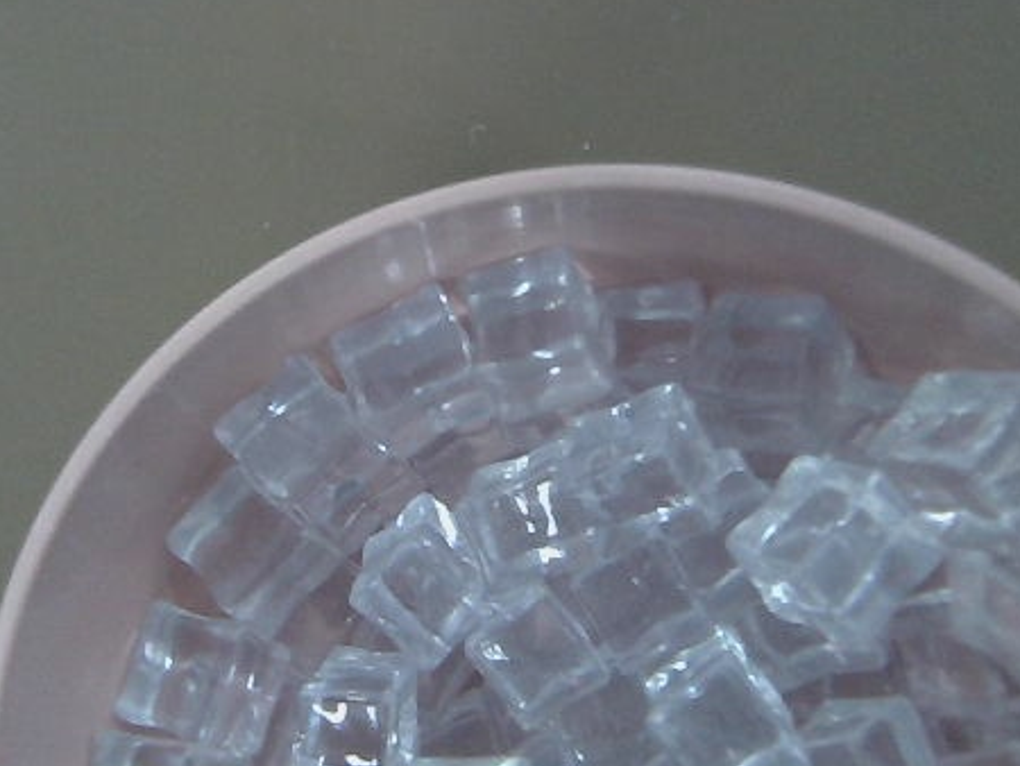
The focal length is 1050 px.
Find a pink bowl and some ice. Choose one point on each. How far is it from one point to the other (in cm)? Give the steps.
Pink bowl: at (928, 304), depth ≈ 17.7 cm
Ice: at (837, 547), depth ≈ 19.1 cm
Offset across the image ≈ 4.5 cm
Depth offset = 19.1 − 17.7 = 1.4 cm
Total distance = √(offset across the image² + depth offset²) = √(4.5² + 1.4²) = 4.7 cm
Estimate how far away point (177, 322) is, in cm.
27.0
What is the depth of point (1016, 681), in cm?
18.5
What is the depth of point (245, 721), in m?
0.206
